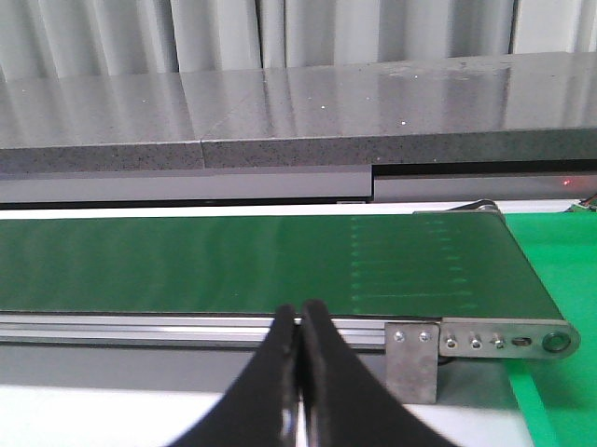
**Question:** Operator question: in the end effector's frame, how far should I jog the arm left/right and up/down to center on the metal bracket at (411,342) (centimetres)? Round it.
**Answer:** right by 7 cm, then down by 11 cm

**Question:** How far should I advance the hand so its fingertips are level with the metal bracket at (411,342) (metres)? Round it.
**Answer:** 0.14 m

